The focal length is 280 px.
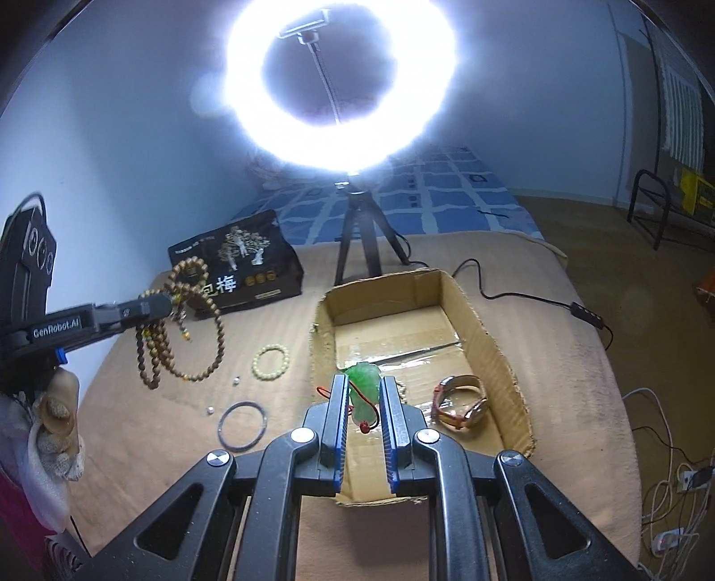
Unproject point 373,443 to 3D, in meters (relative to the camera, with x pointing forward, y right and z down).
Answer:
(0.254, 0.014, 0.134)

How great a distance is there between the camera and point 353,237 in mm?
606

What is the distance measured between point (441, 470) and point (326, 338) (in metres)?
0.28

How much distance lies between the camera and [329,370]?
305mm

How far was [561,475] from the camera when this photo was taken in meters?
0.18

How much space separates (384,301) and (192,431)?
32.7 cm

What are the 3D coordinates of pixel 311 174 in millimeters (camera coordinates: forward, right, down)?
(1032, -200, -564)

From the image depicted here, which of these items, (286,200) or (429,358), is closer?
(429,358)

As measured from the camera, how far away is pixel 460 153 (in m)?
1.09

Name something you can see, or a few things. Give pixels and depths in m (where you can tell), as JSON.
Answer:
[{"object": "open cardboard box", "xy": [492, 344], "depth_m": 0.252}, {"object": "wooden beads", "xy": [197, 358], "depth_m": 0.403}, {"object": "cream bead bracelet", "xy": [271, 362]}, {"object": "brown-strap watch", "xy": [463, 402], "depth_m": 0.267}, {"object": "green pendant", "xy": [363, 380], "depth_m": 0.126}, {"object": "black printed bag", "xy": [241, 268], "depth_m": 0.437}]

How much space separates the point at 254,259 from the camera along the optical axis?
433 millimetres

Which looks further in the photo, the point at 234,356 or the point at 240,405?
the point at 234,356

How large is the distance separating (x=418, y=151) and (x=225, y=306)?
102.3cm

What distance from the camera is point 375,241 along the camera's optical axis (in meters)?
0.37

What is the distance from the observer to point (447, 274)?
33.8 centimetres

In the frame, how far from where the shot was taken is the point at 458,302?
31.9cm

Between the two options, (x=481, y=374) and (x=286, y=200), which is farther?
(x=286, y=200)

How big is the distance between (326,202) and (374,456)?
0.76 meters
